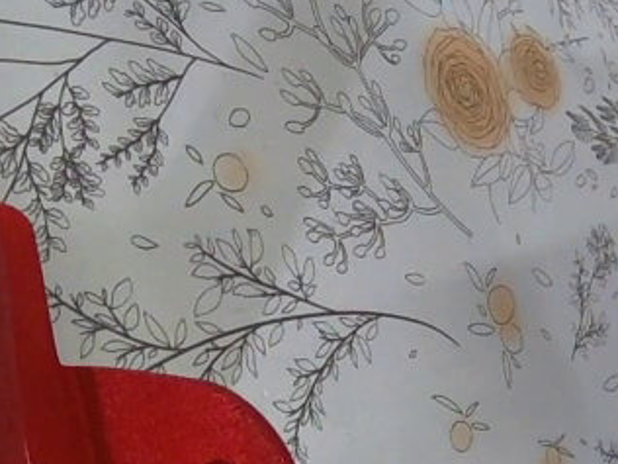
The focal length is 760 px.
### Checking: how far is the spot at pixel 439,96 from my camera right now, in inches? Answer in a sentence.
Relative to the camera, the spot at pixel 439,96 sits at a depth of 8.7 inches.

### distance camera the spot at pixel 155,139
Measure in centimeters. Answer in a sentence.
In camera coordinates, the spot at pixel 155,139 has a depth of 15.6 centimeters.

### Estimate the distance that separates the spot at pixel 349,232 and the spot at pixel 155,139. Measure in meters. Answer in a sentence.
The distance of the spot at pixel 349,232 from the spot at pixel 155,139 is about 0.054 meters.

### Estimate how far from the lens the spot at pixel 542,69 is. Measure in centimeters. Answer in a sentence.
Seen from the camera, the spot at pixel 542,69 lies at a depth of 26.4 centimeters.

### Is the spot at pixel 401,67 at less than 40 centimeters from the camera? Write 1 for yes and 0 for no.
1

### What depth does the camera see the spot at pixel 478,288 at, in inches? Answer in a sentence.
In this image, the depth of the spot at pixel 478,288 is roughly 8.3 inches.

